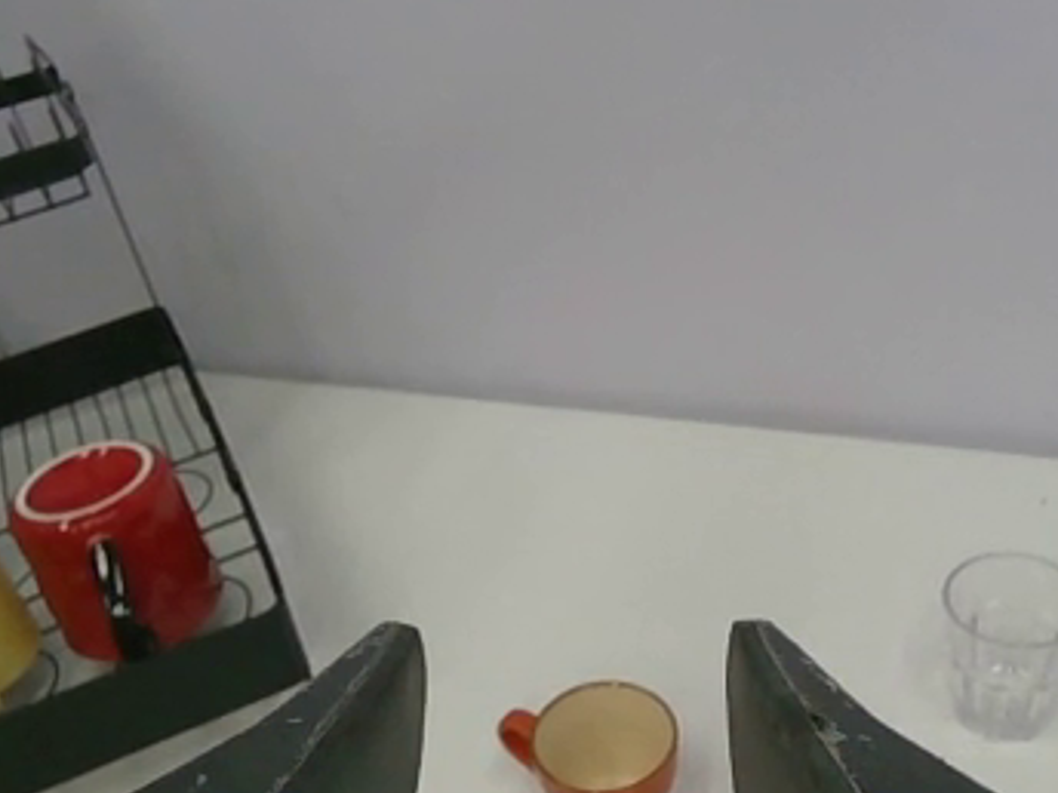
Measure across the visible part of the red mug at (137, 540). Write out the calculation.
Physical size ≈ 8.1 cm
Edge pixels: (40, 589), (191, 513)
Apparent size = √((191 − 40)² + (589 − 513)²) = 169 px
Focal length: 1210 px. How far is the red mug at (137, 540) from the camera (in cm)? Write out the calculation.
Depth = focal length × physical size / apparent size = 1210 × 8.1 / 169 = 58.0 cm
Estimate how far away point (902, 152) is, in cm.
66.7
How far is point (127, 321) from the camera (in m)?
0.889
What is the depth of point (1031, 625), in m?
0.557
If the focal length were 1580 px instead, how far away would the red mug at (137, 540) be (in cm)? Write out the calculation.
Depth = focal length × physical size / apparent size = 1580 × 8.1 / 169 = 75.7 cm
